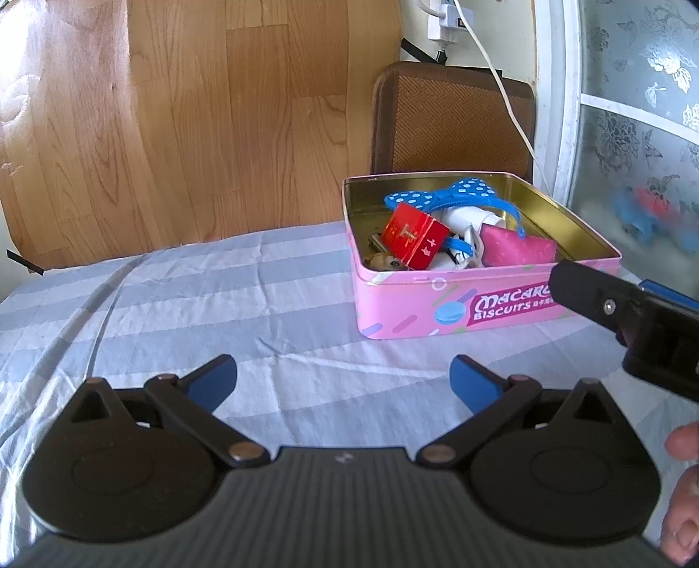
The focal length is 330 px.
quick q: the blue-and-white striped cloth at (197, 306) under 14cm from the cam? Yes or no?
no
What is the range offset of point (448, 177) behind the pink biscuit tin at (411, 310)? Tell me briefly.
It's 23.5cm farther away.
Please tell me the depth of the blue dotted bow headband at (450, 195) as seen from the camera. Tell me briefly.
Maybe 41.7cm.
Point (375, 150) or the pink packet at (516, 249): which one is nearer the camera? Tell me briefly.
Should be the pink packet at (516, 249).
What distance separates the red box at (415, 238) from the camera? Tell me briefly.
Depth: 32.0cm.
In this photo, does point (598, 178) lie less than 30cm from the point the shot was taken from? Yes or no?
no
